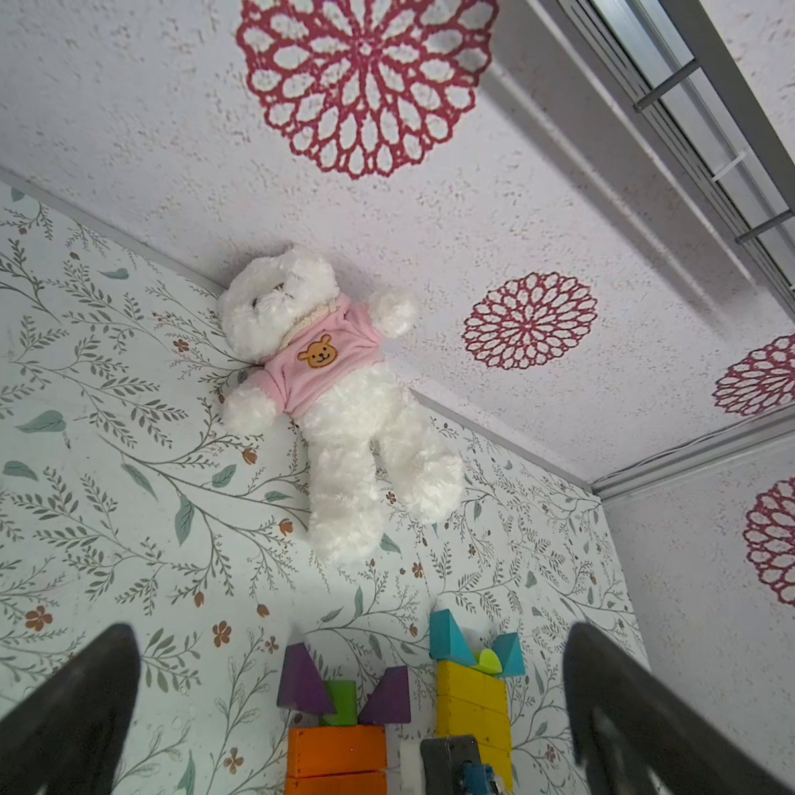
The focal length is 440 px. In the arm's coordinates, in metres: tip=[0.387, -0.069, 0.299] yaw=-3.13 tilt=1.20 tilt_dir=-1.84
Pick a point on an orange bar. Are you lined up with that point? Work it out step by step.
Orange bar: pixel (324, 749)
Spot straight below the gripper: (93, 711)
Error right in the image ~ 0.169 m
Error up in the image ~ -0.019 m
Image right, in the arm's axes = (cos(yaw), sin(yaw)) = (cos(-3.13), sin(-3.13)) = (-1.000, -0.012)
Image up, in the arm's axes = (-sin(yaw), cos(yaw)) = (0.012, -1.000)
Move = error right * image right + error up * image up = 0.169 * (-1.000, -0.012) + (-0.019) * (0.012, -1.000) = (-0.169, 0.017) m
New position = tip + move = (0.387, -0.069) + (-0.169, 0.017) = (0.218, -0.052) m
Length of the move = sqrt((-0.169)**2 + 0.017**2) = 0.170 m
Lined up (within 0.02 m)? 0.170 >= 0.02, so no
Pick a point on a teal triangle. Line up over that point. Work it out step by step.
Teal triangle: pixel (448, 647)
Spot straight below the gripper: (93, 711)
Error right in the image ~ 0.304 m
Error up in the image ~ 0.057 m
Image right, in the arm's axes = (cos(yaw), sin(yaw)) = (cos(-3.13), sin(-3.13)) = (-1.000, -0.012)
Image up, in the arm's axes = (-sin(yaw), cos(yaw)) = (0.012, -1.000)
Move = error right * image right + error up * image up = 0.304 * (-1.000, -0.012) + 0.057 * (0.012, -1.000) = (-0.303, -0.061) m
New position = tip + move = (0.387, -0.069) + (-0.303, -0.061) = (0.084, -0.130) m
Length of the move = sqrt((-0.303)**2 + (-0.061)**2) = 0.309 m
Already lined up (within 0.02 m)? 0.309 >= 0.02, so no
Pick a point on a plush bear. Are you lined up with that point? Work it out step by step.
Plush bear: pixel (293, 324)
Spot straight below the gripper: (93, 711)
Error right in the image ~ 0.069 m
Error up in the image ~ 0.299 m
Image right, in the arm's axes = (cos(yaw), sin(yaw)) = (cos(-3.13), sin(-3.13)) = (-1.000, -0.012)
Image up, in the arm's axes = (-sin(yaw), cos(yaw)) = (0.012, -1.000)
Move = error right * image right + error up * image up = 0.069 * (-1.000, -0.012) + 0.299 * (0.012, -1.000) = (-0.065, -0.300) m
New position = tip + move = (0.387, -0.069) + (-0.065, -0.300) = (0.322, -0.369) m
Length of the move = sqrt((-0.065)**2 + (-0.300)**2) = 0.307 m
Lined up (within 0.02 m)? 0.307 >= 0.02, so no
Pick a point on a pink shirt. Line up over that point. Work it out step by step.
Pink shirt: pixel (337, 346)
Spot straight below the gripper: (93, 711)
Error right in the image ~ 0.113 m
Error up in the image ~ 0.286 m
Image right, in the arm's axes = (cos(yaw), sin(yaw)) = (cos(-3.13), sin(-3.13)) = (-1.000, -0.012)
Image up, in the arm's axes = (-sin(yaw), cos(yaw)) = (0.012, -1.000)
Move = error right * image right + error up * image up = 0.113 * (-1.000, -0.012) + 0.286 * (0.012, -1.000) = (-0.110, -0.287) m
New position = tip + move = (0.387, -0.069) + (-0.110, -0.287) = (0.277, -0.356) m
Length of the move = sqrt((-0.110)**2 + (-0.287)**2) = 0.307 m
Already lined up (within 0.02 m)? 0.307 >= 0.02, so no
